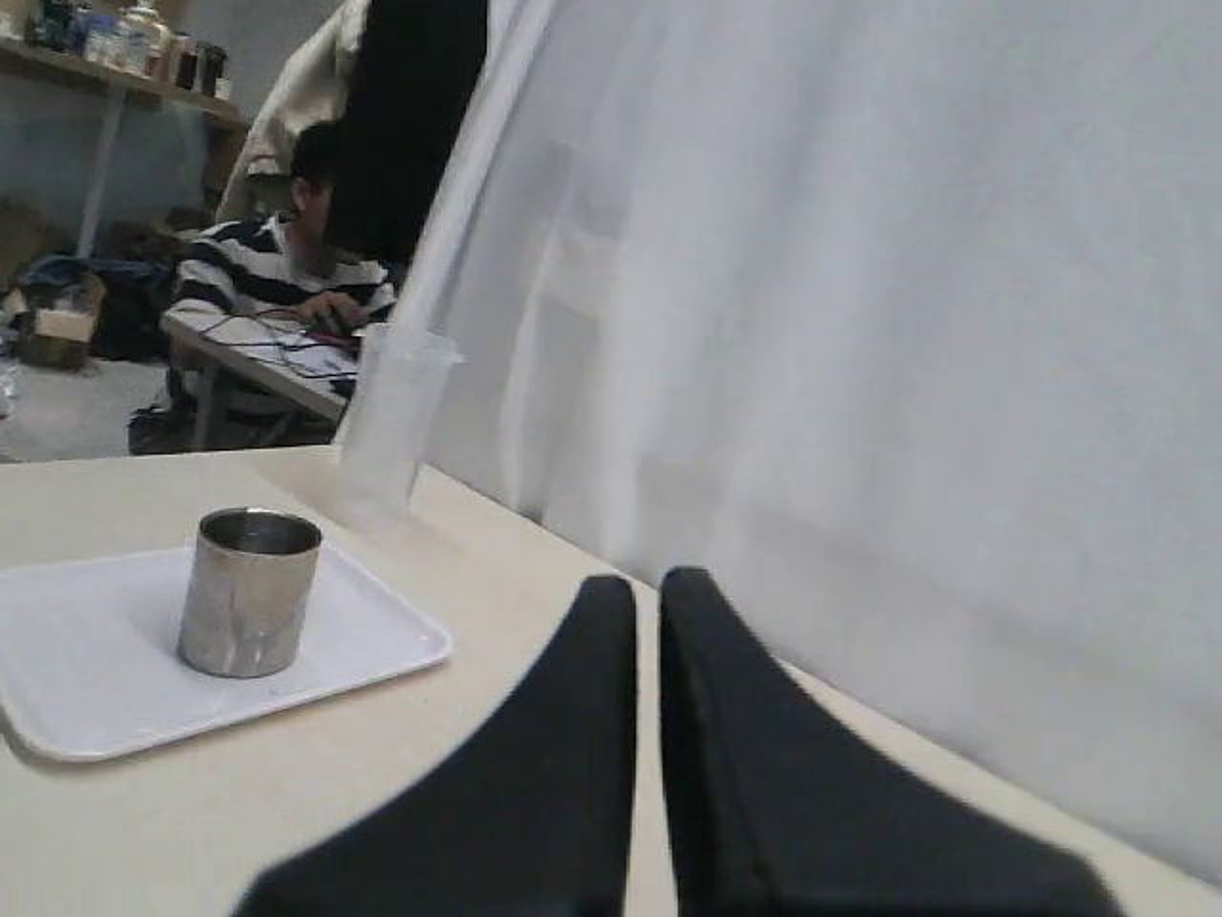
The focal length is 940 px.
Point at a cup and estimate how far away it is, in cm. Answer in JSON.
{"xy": [256, 554], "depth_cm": 54.6}
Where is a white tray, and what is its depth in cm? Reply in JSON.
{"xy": [96, 682], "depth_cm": 53.0}
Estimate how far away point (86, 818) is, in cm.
43.1
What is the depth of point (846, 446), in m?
0.77
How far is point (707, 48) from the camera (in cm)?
83.3
